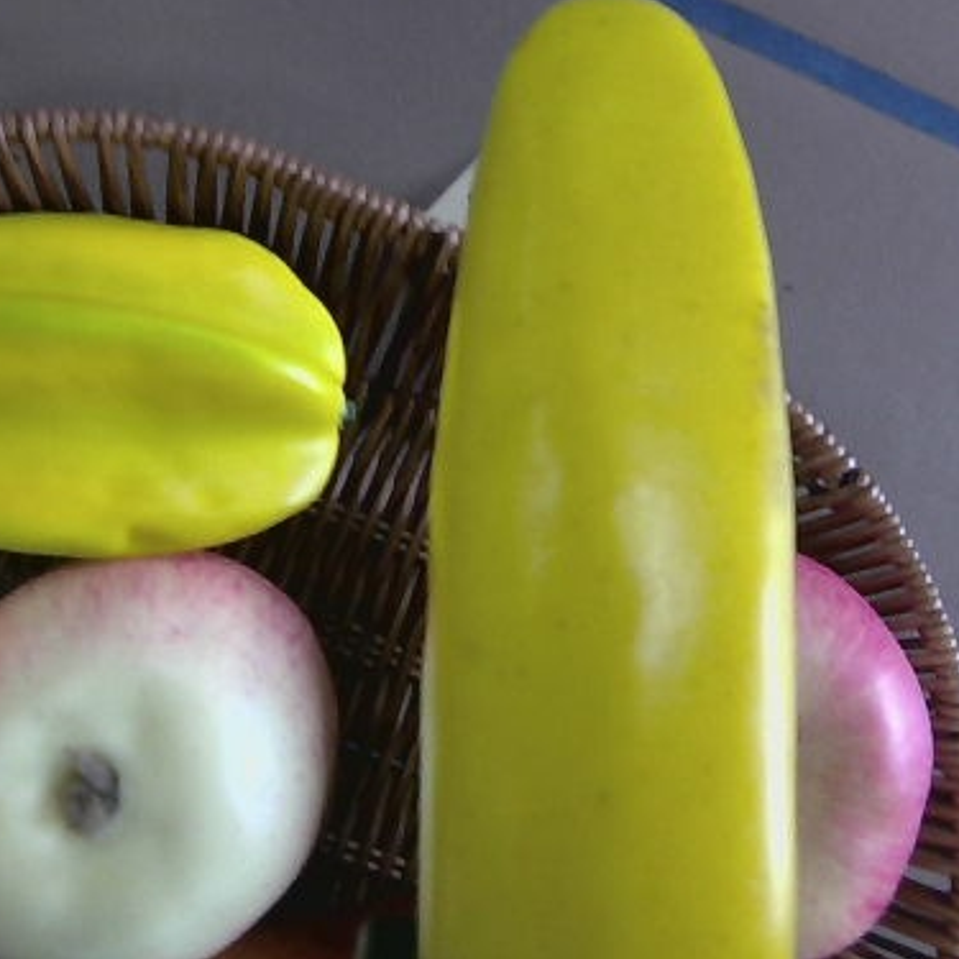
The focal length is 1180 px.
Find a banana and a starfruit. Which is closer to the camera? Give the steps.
Banana: pixel (612, 668), depth ≈ 11.1 cm
Starfruit: pixel (60, 384), depth ≈ 21.7 cm
Compare the depths: 11.1 < 21.7
Answer: banana
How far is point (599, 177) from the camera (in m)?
0.136
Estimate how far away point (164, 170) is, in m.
0.257
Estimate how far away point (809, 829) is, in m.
0.215
